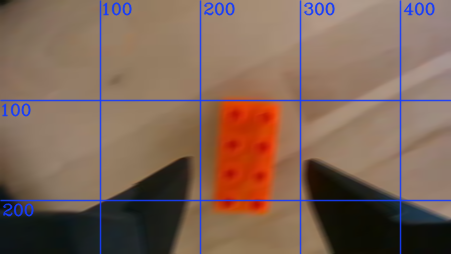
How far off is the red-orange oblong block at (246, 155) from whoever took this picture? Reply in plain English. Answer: It's 13.2 cm away.
